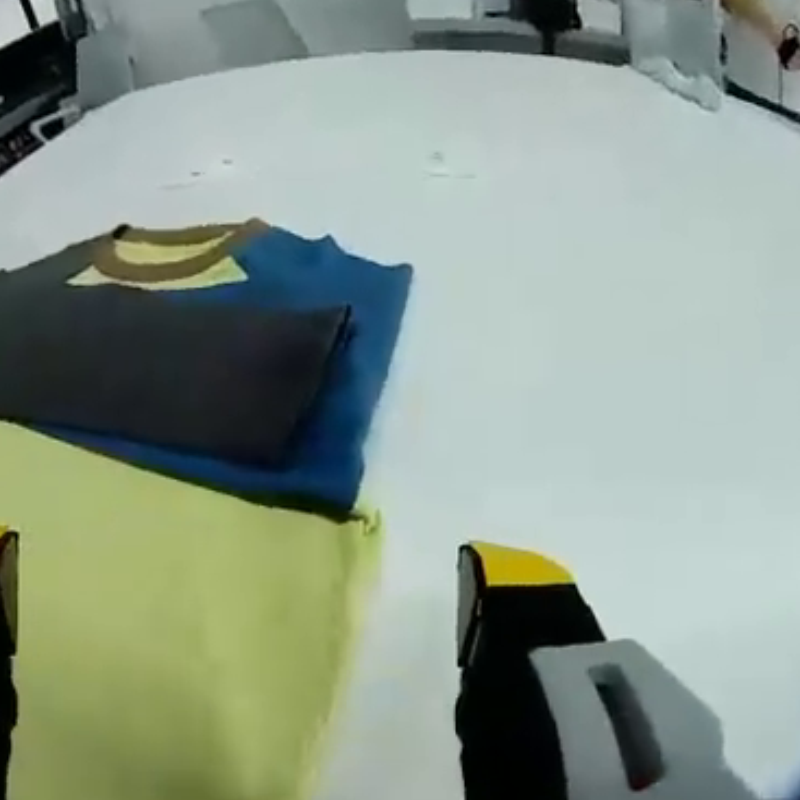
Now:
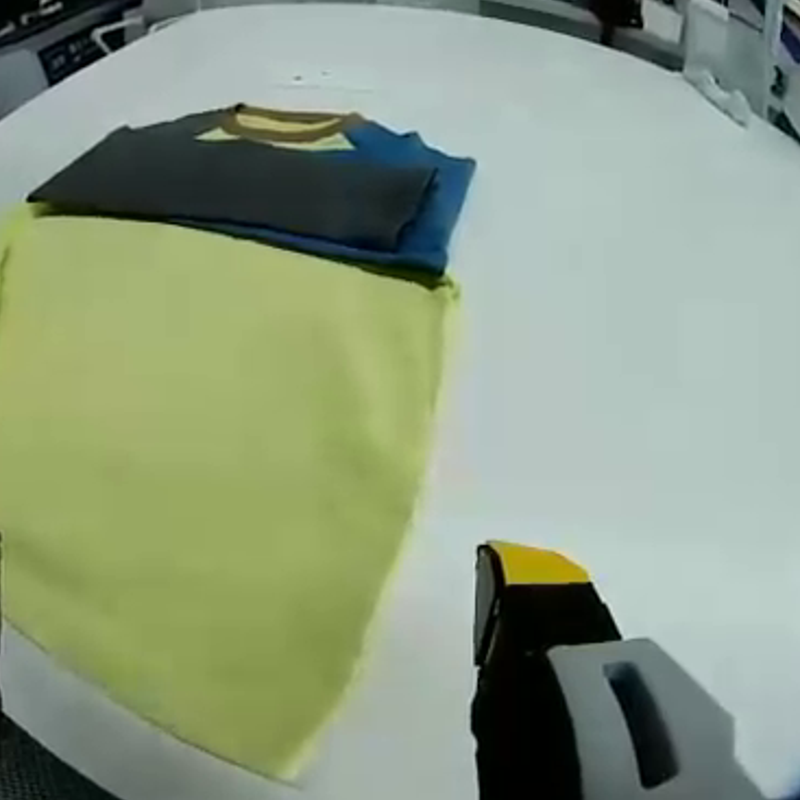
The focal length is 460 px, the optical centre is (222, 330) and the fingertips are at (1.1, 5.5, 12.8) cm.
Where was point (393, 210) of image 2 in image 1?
[284, 396]
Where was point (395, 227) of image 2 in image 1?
[286, 428]
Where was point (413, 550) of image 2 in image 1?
out of view
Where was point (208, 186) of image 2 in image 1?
[60, 370]
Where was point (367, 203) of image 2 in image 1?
[251, 385]
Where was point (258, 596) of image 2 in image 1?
out of view
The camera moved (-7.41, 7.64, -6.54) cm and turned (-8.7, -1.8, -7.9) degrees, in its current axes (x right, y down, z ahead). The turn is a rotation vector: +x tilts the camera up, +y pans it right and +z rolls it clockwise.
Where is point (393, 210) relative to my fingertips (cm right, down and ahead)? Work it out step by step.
Same point in image 1: (284, 396)
Lens distortion: too large to triangulate
Depth ≈ 26.7 cm
Right of the camera ≈ 10.7 cm
Down from the camera ≈ -7.5 cm
From the fingertips = (right, down, depth) - fingertips = (10.7, -7.5, 26.7) - (1.1, 5.5, 12.8) = (9.6, -13.0, 13.9) cm
Between the fingers? no
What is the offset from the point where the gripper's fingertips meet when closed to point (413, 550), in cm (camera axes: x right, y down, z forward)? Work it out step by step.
Same point in image 1: out of view, so can't triangulate
Depth ≈ 14.5 cm
Right of the camera ≈ 7.0 cm
Down from the camera ≈ 8.1 cm
From the fingertips = (right, down, depth) - fingertips = (7.0, 8.1, 14.5) - (1.1, 5.5, 12.8) = (5.9, 2.6, 1.7) cm
Between the fingers? no
